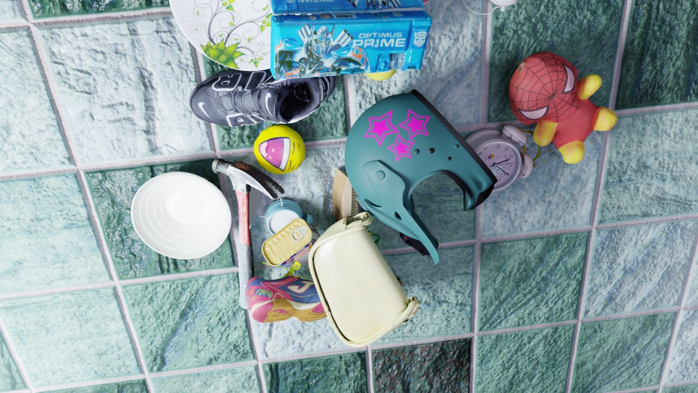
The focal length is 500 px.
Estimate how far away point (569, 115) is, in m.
0.840
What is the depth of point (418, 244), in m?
0.998
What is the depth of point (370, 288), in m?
0.869
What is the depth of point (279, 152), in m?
0.886
